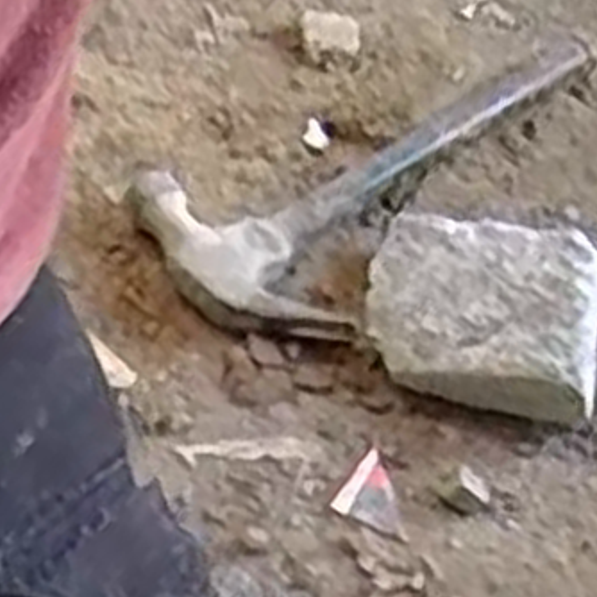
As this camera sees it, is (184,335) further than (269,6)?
No

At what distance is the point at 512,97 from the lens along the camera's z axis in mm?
768

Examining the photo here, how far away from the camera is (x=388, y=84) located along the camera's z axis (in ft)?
2.608

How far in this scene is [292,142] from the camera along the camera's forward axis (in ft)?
2.504

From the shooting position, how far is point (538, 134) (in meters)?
0.774

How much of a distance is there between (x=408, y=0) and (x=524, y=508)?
34.9 centimetres

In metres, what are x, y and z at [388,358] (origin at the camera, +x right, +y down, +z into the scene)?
(0.043, 0.029, 0.667)

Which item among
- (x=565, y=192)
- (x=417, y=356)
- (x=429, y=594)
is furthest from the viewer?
(x=565, y=192)

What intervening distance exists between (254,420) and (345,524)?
0.069 metres

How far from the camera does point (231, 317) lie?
0.683 meters

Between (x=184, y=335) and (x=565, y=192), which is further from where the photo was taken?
(x=565, y=192)

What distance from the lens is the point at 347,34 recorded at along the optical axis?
2.677ft

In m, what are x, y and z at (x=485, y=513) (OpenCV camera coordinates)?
(0.083, 0.096, 0.623)

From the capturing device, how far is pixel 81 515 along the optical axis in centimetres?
31.6

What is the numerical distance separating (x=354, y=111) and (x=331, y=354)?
0.166 metres

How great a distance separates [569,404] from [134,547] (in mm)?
360

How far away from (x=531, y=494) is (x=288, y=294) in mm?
156

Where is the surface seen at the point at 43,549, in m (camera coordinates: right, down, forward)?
(-0.053, 0.053, 0.304)

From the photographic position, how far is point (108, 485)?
0.332 m

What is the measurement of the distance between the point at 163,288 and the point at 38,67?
492 millimetres

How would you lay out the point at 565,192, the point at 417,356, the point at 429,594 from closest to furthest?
the point at 429,594 < the point at 417,356 < the point at 565,192

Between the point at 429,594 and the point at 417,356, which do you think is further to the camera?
the point at 417,356

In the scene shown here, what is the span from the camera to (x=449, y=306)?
2.195ft
